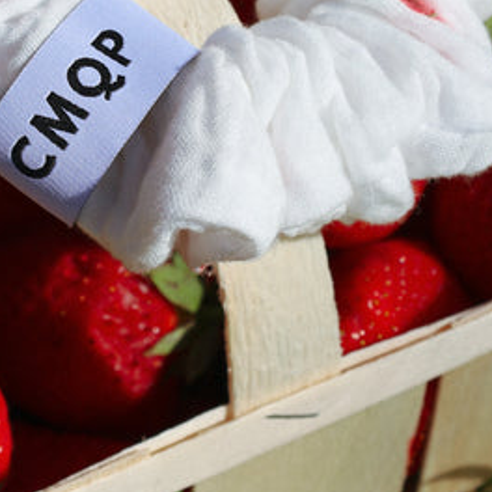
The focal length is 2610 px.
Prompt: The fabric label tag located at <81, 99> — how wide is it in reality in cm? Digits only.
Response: 2

